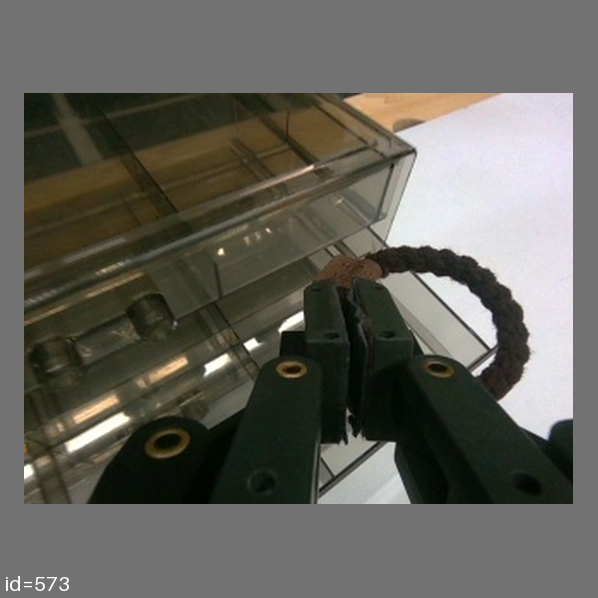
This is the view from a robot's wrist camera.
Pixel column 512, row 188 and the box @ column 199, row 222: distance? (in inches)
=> 11.3 inches.
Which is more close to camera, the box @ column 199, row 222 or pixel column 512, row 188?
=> The box @ column 199, row 222.
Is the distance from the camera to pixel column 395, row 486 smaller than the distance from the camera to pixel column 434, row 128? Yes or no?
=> Yes.
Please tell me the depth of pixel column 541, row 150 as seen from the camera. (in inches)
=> 13.1 inches.
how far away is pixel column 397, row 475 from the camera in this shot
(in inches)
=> 6.6 inches.
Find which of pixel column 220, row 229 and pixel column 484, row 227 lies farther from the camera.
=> Pixel column 484, row 227.
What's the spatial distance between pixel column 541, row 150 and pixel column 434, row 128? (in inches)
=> 3.9 inches.
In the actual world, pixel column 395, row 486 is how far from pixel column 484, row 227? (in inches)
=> 7.7 inches.
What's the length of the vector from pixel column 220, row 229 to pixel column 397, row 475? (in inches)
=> 5.3 inches.
